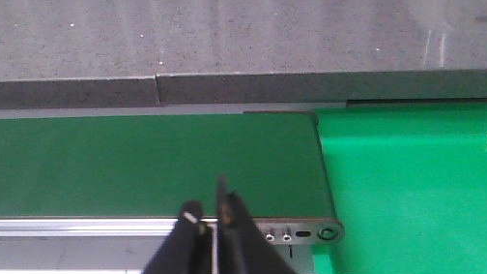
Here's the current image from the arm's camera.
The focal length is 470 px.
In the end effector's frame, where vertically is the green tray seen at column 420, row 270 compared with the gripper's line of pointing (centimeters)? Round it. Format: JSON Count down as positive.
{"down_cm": 21}
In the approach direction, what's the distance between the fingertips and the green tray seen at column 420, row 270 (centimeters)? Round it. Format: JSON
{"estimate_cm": 25}
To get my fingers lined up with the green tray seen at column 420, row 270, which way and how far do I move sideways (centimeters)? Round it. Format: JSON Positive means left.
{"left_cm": -19}
